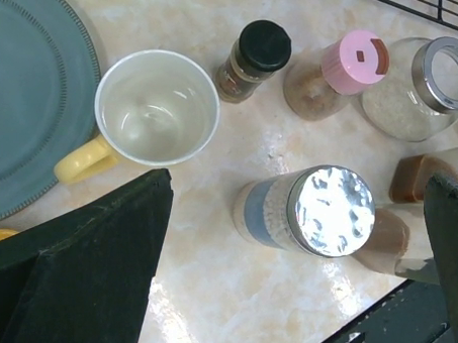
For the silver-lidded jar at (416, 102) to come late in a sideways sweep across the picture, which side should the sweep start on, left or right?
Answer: left
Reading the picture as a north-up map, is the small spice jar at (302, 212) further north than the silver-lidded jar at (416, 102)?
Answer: no
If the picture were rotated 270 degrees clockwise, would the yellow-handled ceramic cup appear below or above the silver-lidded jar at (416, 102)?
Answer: below
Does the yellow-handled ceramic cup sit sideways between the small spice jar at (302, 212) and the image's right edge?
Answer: no
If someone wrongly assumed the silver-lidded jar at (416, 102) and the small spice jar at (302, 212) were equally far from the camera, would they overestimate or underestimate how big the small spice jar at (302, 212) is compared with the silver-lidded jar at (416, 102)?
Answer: overestimate
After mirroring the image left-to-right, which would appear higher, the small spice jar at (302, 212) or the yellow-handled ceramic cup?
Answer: the yellow-handled ceramic cup
